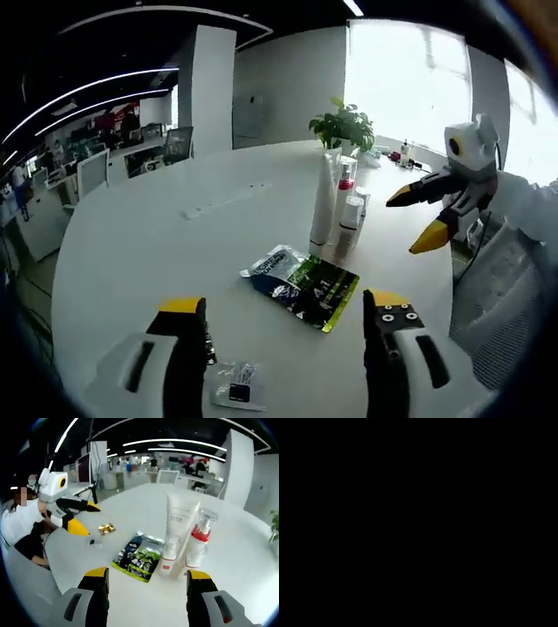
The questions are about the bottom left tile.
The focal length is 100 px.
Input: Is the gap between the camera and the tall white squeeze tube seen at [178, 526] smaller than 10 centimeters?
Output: No
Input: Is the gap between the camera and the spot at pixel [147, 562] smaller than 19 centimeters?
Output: No
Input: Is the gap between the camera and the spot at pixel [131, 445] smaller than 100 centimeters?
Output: No
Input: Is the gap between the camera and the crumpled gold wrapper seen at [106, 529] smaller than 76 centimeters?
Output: Yes
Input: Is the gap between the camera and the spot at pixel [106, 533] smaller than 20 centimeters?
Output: No
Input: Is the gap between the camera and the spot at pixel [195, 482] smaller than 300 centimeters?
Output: Yes
